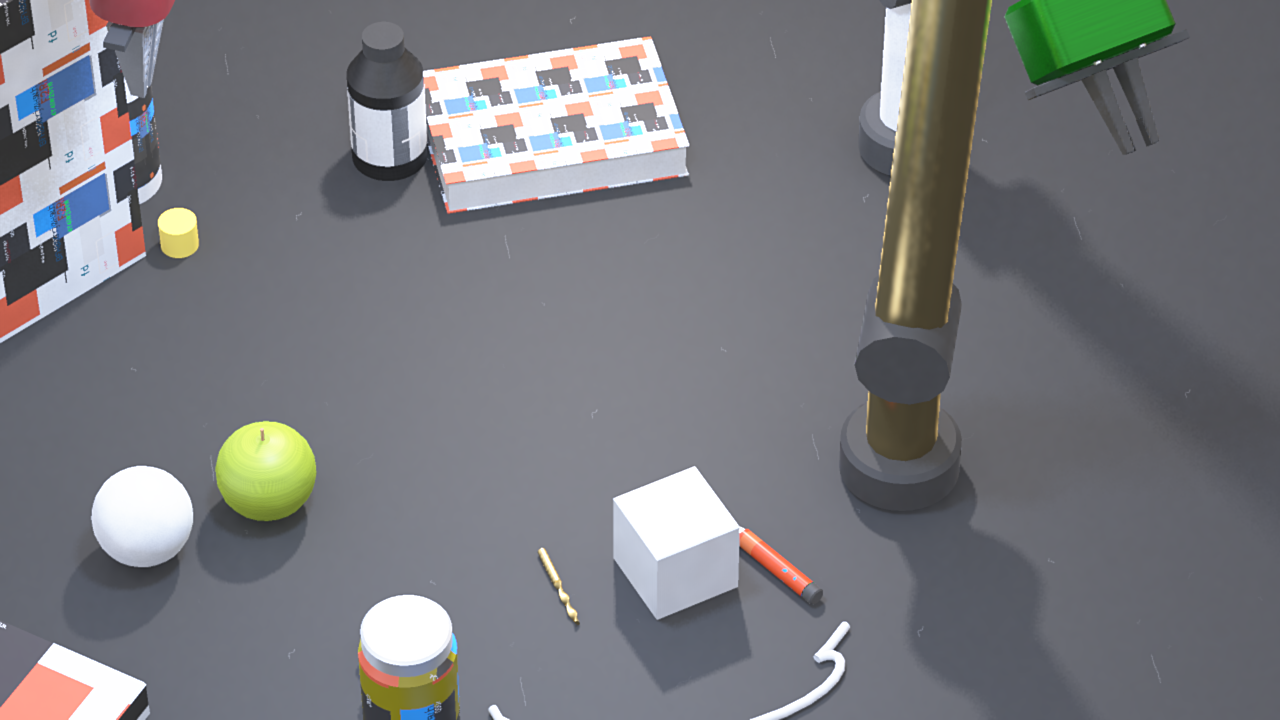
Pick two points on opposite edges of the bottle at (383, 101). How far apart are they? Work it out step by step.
Real span ~ 5.5 cm
Edge pixels: (348, 103), (424, 99)
Span in pixels = sqrt((424 - 348)**2 + (103 - 99)**2) = 76 px
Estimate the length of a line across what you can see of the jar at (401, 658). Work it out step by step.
Real span ~ 5.9 cm
Edge pixels: (359, 660), (456, 656)
Span in pixels = sqrt((456 - 359)**2 + (660 - 656)**2) = 97 px
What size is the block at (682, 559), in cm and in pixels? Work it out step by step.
Real span ~ 8.4 cm
Edge pixels: (652, 483), (700, 601)
Span in pixels = sqrt((700 - 652)**2 + (601 - 483)**2) = 127 px
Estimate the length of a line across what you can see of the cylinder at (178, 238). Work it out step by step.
Real span ~ 3.5 cm
Edge pixels: (175, 208), (181, 257)
Span in pixels = sqrt((181 - 175)**2 + (257 - 208)**2) = 49 px
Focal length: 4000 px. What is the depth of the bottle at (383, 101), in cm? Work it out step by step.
Depth = focal length * real span / span in pixels = 4000 * 5.5 / 76 = 289.5 cm
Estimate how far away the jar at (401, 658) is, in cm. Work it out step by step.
Depth = focal length * real span / span in pixels = 4000 * 5.9 / 97 = 243.3 cm
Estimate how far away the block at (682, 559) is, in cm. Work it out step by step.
Depth = focal length * real span / span in pixels = 4000 * 8.4 / 127 = 264.6 cm
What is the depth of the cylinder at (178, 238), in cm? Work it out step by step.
Depth = focal length * real span / span in pixels = 4000 * 3.5 / 49 = 285.7 cm
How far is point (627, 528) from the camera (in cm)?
262.2
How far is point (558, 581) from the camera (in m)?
2.651
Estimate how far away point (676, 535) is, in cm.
260.4
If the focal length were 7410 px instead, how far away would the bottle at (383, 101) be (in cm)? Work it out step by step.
Depth = focal length * real span / span in pixels = 7410 * 5.5 / 76 = 536.2 cm
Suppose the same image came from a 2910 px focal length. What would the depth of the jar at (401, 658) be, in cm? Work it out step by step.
Depth = focal length * real span / span in pixels = 2910 * 5.9 / 97 = 177.0 cm
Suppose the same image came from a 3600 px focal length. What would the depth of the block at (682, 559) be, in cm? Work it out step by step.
Depth = focal length * real span / span in pixels = 3600 * 8.4 / 127 = 238.1 cm
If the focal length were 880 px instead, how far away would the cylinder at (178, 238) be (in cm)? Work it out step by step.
Depth = focal length * real span / span in pixels = 880 * 3.5 / 49 = 62.9 cm
